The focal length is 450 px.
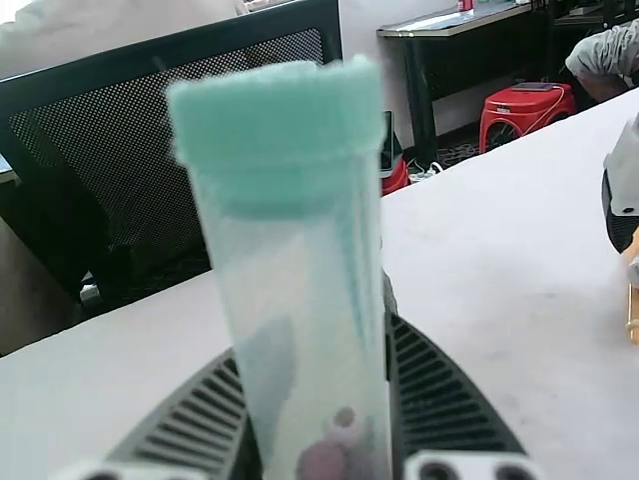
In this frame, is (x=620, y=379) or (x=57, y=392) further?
(x=57, y=392)

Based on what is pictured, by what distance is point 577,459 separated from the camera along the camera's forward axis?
0.213 m

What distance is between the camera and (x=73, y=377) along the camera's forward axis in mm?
404

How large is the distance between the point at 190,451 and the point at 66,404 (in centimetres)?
31.9

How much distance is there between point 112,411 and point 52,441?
0.049 m

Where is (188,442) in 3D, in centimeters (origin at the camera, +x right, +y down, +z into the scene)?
(-3.6, 5.5, 12.4)

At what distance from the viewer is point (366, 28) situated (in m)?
2.180

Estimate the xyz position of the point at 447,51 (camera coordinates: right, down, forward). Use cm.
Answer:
(59.7, -89.8, 213.3)

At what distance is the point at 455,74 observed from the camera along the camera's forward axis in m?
2.190

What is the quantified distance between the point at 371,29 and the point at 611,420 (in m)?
2.261

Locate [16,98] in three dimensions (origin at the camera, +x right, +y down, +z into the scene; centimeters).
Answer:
(-41.3, -19.5, 61.2)

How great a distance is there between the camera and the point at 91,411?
357 mm

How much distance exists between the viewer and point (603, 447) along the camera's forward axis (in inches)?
8.36

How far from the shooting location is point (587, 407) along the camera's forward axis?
0.231 m

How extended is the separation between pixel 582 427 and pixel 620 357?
0.051 meters

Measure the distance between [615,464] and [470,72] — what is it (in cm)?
227.8

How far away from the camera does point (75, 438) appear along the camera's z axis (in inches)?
13.29

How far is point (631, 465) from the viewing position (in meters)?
0.202

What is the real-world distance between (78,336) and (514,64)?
234.7 centimetres
